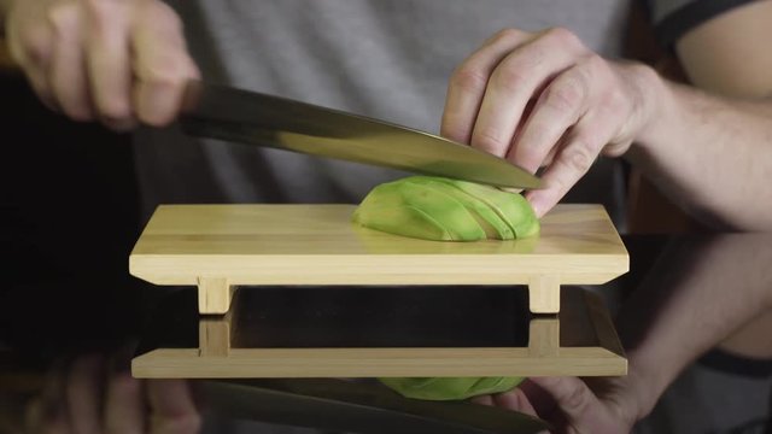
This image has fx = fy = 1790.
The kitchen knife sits 0.95 m from the camera.
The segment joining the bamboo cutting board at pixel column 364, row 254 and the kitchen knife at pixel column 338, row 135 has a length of 0.07 m.
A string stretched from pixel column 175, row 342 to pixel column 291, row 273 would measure 0.08 m.
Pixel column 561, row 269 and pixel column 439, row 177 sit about 0.09 m from each other.
